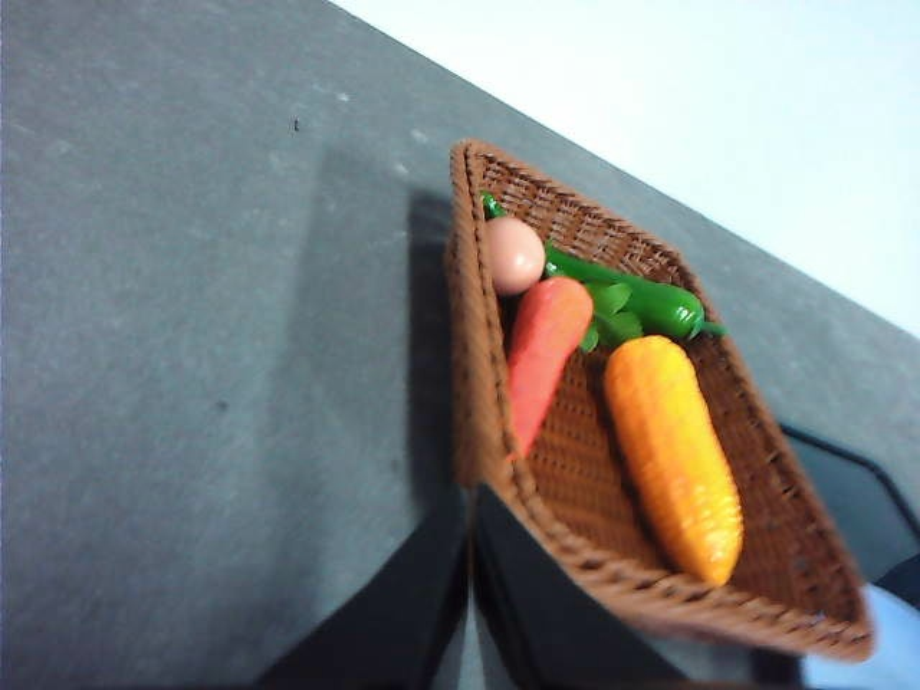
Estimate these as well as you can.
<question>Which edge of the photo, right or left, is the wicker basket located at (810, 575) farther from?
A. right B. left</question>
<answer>B</answer>
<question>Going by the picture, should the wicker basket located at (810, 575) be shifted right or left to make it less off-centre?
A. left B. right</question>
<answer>A</answer>
